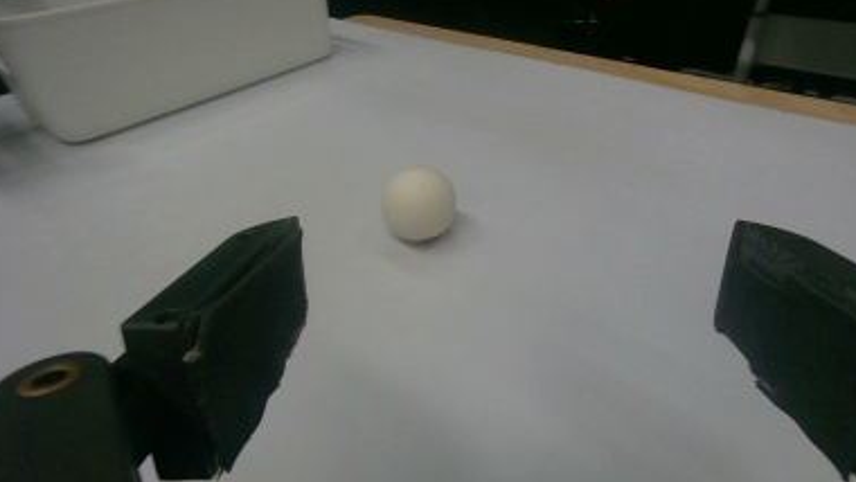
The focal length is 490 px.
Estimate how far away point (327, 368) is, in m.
0.20
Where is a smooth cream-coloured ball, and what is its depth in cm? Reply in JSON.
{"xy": [420, 190], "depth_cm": 24.8}
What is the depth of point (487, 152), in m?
0.35
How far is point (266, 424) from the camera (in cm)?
18.5
